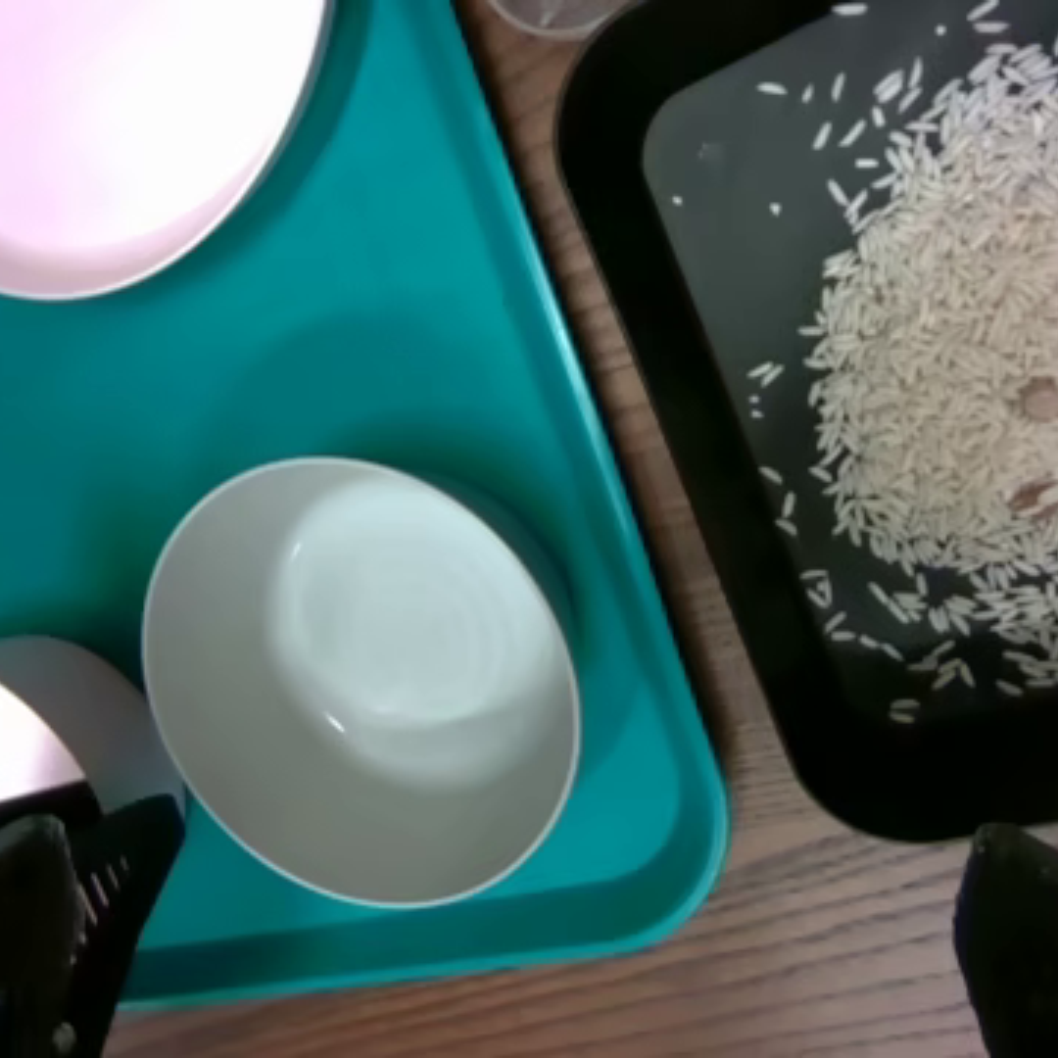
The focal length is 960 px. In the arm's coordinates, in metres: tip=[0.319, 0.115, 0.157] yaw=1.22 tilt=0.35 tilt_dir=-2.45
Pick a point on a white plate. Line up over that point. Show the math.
White plate: pixel (54, 130)
Spot straight below the gripper: (696, 523)
Error right in the picture ≈ -0.190 m
Error up in the picture ≈ 0.099 m
Picture right, in the arm's axes = (cos(yaw), sin(yaw)) = (cos(1.22), sin(1.22)) = (0.344, 0.939)
Picture up, in the arm's axes = (-sin(yaw), cos(yaw)) = (-0.939, 0.344)
Move = error right × picture right + error up × picture up = -0.190 × (0.344, 0.939) + 0.099 × (-0.939, 0.344) = (-0.158, -0.144) m
Goal = tip + move = (0.319, 0.115) + (-0.158, -0.144) = (0.161, -0.029) m
Length of the move = √((-0.158)² + (-0.144)²) = 0.214 m
Lined up to begin with (within 0.02 m)? 0.214 ≥ 0.02, so no
